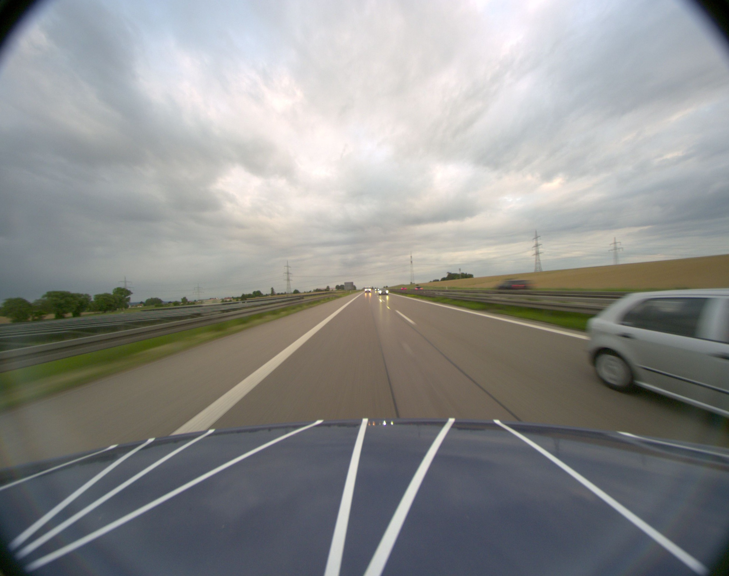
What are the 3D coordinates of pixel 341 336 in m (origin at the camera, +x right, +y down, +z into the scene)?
(-0.83, 1.60, 8.90)

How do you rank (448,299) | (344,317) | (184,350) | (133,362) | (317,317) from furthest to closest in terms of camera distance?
(448,299)
(317,317)
(344,317)
(184,350)
(133,362)

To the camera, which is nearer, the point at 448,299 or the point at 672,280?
the point at 448,299

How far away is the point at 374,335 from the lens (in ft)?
29.2

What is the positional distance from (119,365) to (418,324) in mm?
9581

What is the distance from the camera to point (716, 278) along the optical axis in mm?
40067

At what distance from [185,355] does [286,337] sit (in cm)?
303

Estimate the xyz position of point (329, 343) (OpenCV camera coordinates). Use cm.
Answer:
(-111, 162, 786)

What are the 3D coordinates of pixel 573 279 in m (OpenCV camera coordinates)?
(58.73, -3.18, 72.48)

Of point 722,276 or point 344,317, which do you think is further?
point 722,276

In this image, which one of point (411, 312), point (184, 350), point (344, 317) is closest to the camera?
point (184, 350)

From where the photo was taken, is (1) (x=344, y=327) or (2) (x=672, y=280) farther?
(2) (x=672, y=280)

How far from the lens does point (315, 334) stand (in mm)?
9453

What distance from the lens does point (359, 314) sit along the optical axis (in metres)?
16.3

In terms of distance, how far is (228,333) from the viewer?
9.98m

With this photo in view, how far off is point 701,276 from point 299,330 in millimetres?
70285

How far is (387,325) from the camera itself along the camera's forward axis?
1129cm

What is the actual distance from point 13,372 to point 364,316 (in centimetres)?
1222

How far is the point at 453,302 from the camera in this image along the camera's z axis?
22.8 metres

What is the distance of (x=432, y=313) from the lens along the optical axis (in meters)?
15.4

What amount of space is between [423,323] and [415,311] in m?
6.15

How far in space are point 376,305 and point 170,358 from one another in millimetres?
18175

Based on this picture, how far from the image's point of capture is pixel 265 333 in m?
9.96
